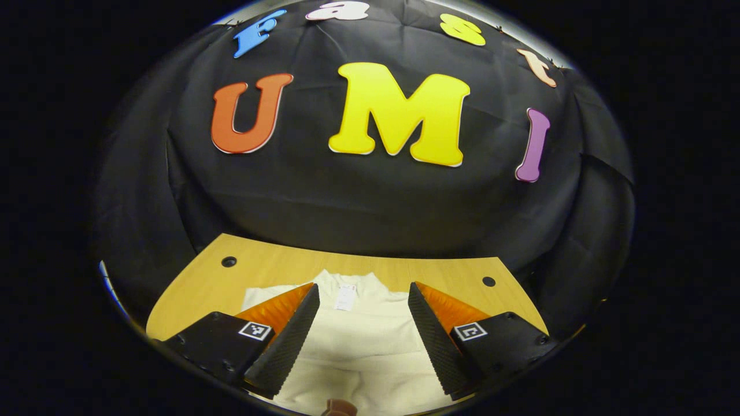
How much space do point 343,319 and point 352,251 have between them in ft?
0.935

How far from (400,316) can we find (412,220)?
32.0 centimetres

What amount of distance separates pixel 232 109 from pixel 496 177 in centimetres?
88.2

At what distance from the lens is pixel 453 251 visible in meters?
0.620

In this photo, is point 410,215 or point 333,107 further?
point 410,215

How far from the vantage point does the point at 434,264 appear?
59.0 cm

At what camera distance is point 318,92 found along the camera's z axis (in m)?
0.374

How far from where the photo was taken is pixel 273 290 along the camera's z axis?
399 millimetres

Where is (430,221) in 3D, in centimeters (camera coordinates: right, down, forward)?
(20.1, 2.8, 56.0)

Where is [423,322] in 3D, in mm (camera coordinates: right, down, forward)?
(37, 82, 100)

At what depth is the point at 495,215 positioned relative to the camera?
0.554 meters

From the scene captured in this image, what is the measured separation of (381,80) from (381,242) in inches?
21.55

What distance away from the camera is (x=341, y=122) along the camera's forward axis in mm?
416

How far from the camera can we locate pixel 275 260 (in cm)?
52.1

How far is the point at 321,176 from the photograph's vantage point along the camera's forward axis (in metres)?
0.490

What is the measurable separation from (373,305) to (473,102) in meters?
0.684

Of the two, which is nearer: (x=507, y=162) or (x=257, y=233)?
(x=507, y=162)

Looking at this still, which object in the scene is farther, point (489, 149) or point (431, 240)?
point (431, 240)

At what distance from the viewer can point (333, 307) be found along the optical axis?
0.381 meters

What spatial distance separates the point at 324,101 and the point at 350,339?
25.04 inches

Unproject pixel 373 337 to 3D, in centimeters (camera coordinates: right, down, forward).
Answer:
(1.2, 29.7, 30.7)
